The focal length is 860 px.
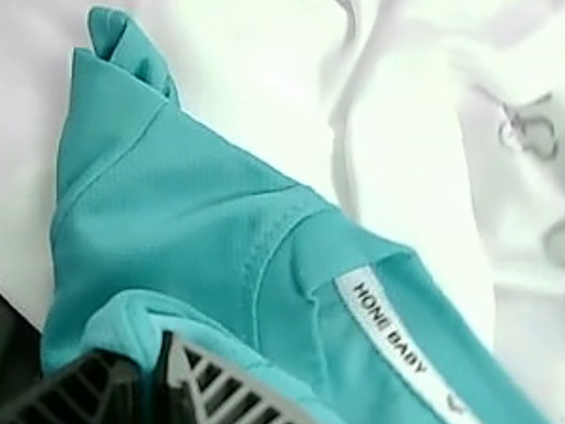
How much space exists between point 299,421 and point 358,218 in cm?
14.2

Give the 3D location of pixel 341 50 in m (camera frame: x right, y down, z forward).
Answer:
(0.018, -0.050, 0.269)

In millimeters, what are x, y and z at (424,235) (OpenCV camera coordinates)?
(40, 7, 250)

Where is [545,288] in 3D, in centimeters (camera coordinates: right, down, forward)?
(7.4, 2.2, 25.6)

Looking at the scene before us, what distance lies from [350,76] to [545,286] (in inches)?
3.26

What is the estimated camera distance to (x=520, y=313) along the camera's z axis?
0.25 m

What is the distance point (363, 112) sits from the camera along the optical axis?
0.26 meters

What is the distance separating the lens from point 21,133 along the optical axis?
24.7 centimetres

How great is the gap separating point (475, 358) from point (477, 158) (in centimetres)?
6.8

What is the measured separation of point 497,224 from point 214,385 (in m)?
0.16

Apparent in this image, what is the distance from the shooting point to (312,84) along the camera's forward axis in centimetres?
26.4

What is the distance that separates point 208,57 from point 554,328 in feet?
0.41

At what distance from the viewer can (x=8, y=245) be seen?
9.20 inches

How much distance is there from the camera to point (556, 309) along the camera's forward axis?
25.3 centimetres

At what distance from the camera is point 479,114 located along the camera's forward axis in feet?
0.88

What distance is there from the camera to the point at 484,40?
0.893 feet

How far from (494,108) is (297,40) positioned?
2.45 inches

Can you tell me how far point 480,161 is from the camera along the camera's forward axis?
0.26m
